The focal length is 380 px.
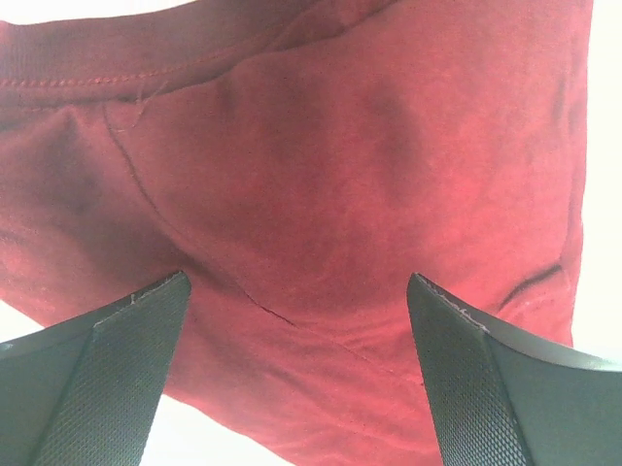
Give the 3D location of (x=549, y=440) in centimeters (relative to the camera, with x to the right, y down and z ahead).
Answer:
(3.9, 3.4, 6.2)

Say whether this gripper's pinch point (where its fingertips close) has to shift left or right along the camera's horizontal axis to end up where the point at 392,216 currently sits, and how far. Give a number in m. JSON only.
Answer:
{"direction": "right", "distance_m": 0.041}

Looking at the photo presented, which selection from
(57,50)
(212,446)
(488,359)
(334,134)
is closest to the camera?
(488,359)

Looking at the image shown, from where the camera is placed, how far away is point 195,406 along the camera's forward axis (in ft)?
0.618

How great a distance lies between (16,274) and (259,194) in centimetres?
9.2

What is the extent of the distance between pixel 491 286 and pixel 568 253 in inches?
2.21

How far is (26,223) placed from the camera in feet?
0.428

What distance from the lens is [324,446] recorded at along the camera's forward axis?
233 millimetres

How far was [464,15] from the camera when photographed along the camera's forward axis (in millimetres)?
141

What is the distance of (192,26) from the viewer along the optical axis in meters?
0.120

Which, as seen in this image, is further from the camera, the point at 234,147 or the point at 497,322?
the point at 234,147

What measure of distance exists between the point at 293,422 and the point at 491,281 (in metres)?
0.136

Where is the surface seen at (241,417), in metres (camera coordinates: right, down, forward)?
(-0.037, 0.097, 0.202)

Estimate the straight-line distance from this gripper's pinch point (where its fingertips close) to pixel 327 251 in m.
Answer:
0.023

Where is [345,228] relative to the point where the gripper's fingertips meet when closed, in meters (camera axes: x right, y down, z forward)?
(0.021, -0.020, 0.013)

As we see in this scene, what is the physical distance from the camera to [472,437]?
8.8 centimetres

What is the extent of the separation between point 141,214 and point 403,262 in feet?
0.376

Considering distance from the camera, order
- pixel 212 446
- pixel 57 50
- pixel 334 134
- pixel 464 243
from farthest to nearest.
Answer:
pixel 212 446, pixel 464 243, pixel 334 134, pixel 57 50

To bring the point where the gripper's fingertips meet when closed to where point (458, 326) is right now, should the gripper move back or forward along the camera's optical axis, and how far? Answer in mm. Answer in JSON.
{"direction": "back", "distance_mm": 53}

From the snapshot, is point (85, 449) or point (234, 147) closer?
point (85, 449)

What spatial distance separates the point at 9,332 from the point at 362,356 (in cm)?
16.4

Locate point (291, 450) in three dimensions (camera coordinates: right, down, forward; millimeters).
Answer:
(-12, 129, 229)

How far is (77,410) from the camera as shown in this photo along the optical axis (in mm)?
79

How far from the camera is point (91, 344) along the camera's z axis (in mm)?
83

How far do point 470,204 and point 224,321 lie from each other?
0.414ft

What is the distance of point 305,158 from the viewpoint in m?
0.146
